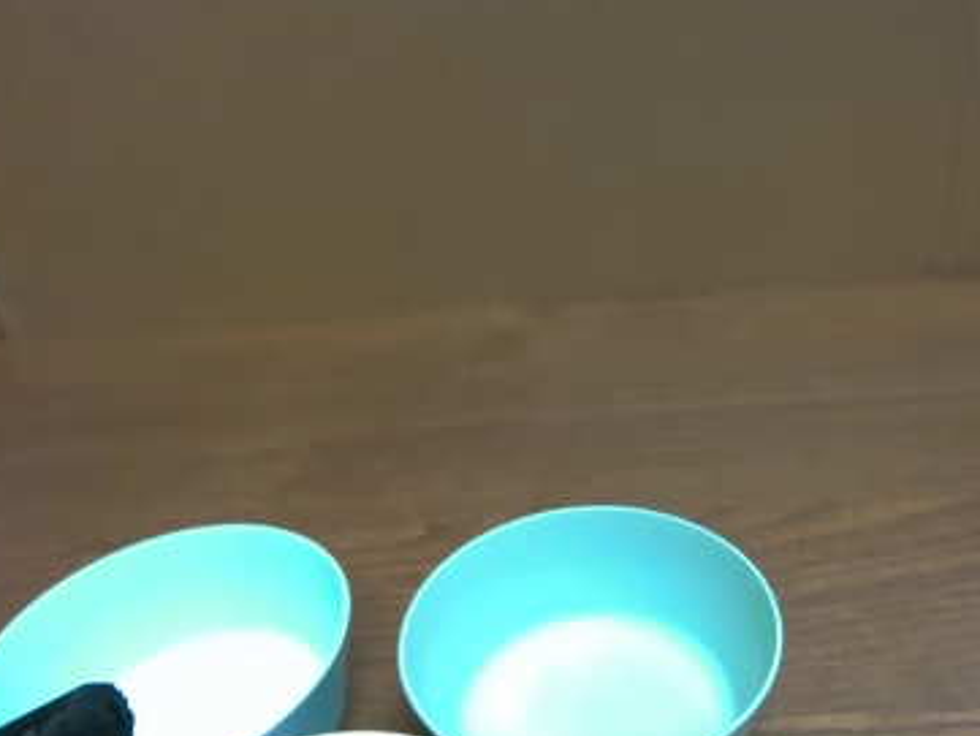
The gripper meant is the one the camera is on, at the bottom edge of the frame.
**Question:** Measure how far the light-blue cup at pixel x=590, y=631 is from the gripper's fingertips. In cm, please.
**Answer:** 24.1 centimeters.

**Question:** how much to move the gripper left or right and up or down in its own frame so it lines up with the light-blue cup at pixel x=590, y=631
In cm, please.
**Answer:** 0.6 centimeters to the right / 14.6 centimeters down.

